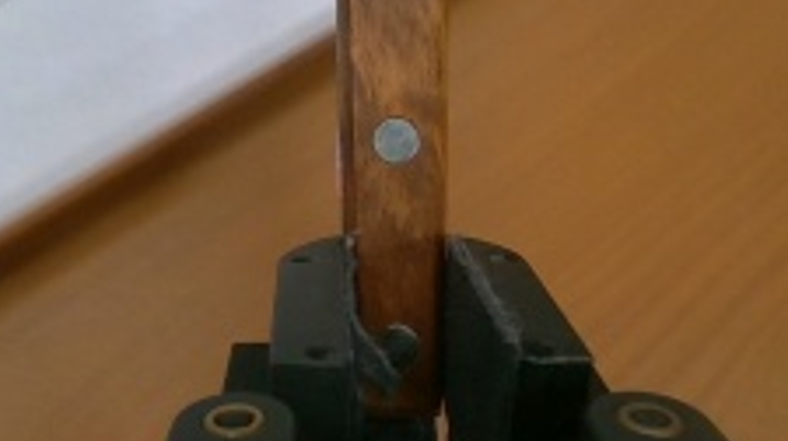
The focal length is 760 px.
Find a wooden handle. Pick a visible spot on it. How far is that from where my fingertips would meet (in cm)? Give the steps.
Where the fingertips would meet: pixel (387, 337), depth ~ 11.2 cm
Wooden handle: pixel (386, 278), depth ~ 10.2 cm
Forward = object depth - fingertip depth = 10.2 - 11.2 = -1.0 cm
Right of the fingertips ~ -0.1 cm
Down from the fingertips ~ -0.9 cm
Total distance = sqrt(forward**2 + right**2 + down**2) = sqrt((-1.0)**2 + (-0.1)**2 + (-0.9)**2) = 1.3 cm
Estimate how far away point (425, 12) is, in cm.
9.7
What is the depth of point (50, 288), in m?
0.142
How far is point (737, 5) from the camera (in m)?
0.191
